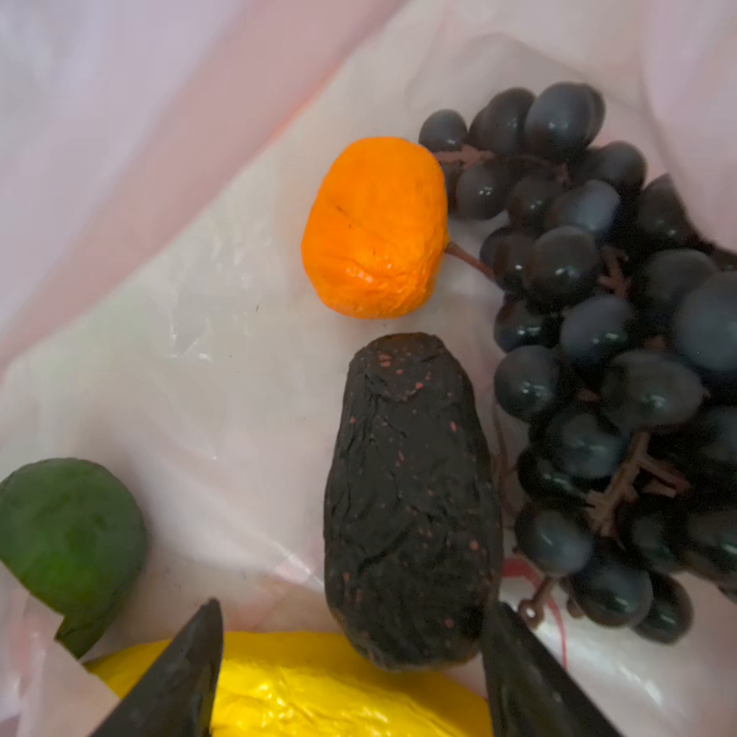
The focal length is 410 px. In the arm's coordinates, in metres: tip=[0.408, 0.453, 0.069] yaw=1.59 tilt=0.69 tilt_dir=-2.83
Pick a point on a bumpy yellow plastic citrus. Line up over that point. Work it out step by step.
Bumpy yellow plastic citrus: at (296, 686)
Going straight down, the gripper lands at: (355, 615)
Gap right in the image ≈ -0.022 m
Gap up in the image ≈ -0.026 m
Image right, in the arm's axes = (cos(yaw), sin(yaw)) = (cos(1.59), sin(1.59)) = (-0.019, 1.000)
Image up, in the arm's axes = (-sin(yaw), cos(yaw)) = (-1.000, -0.019)
Move = gap right × image right + gap up × image up = -0.022 × (-0.019, 1.000) + (-0.026) × (-1.000, -0.019) = (0.026, -0.022) m
New position = tip + move = (0.408, 0.453) + (0.026, -0.022) = (0.434, 0.431) m
Length of the move = √(0.026² + (-0.022)²) = 0.034 m
Lined up before the move (within 0.02 m)? 0.034 ≥ 0.02, so no
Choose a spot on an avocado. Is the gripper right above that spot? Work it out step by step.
Avocado: at (59, 520)
Going straight down, the gripper lands at: (355, 615)
Gap right in the image ≈ -0.101 m
Gap up in the image ≈ 0.019 m
Image right, in the arm's axes = (cos(yaw), sin(yaw)) = (cos(1.59), sin(1.59)) = (-0.019, 1.000)
Image up, in the arm's axes = (-sin(yaw), cos(yaw)) = (-1.000, -0.019)
Move = gap right × image right + gap up × image up = -0.101 × (-0.019, 1.000) + 0.019 × (-1.000, -0.019) = (-0.017, -0.101) m
New position = tip + move = (0.408, 0.453) + (-0.017, -0.101) = (0.391, 0.352) m
Length of the move = √((-0.017)² + (-0.101)²) = 0.102 m
Lined up (within 0.02 m)? 0.102 ≥ 0.02, so no
